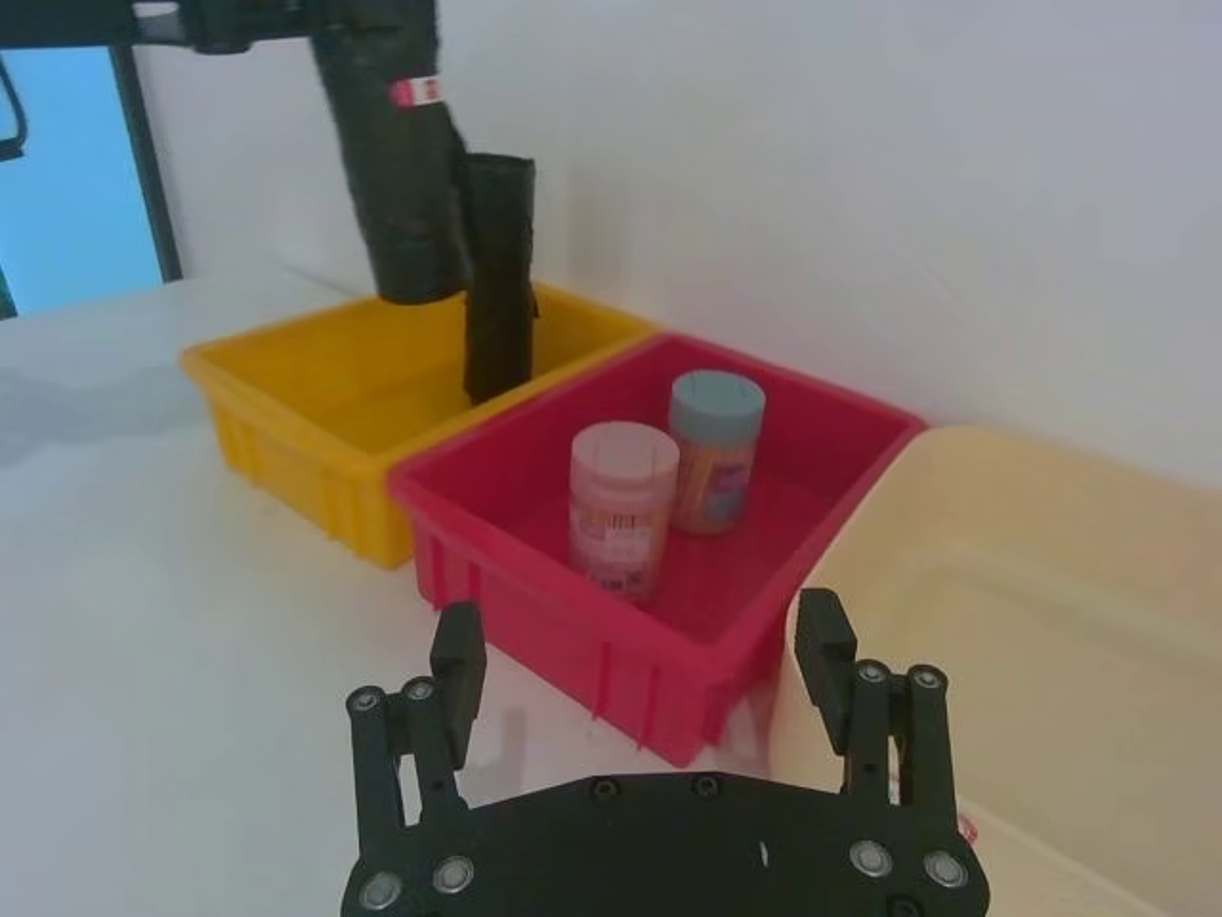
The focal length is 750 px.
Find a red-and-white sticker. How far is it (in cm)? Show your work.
Location: (422, 90)
Edges: (390, 96), (439, 88)
Size in the image = √((439 - 390)² + (96 - 88)²) = 50 px
Actual size ≈ 2.1 cm
Distance = focal length · actual size / size in the image = 750 · 2.1 / 50 = 31.5 cm
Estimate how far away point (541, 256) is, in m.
0.544
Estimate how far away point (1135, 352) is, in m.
0.357
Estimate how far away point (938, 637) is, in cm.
36.7
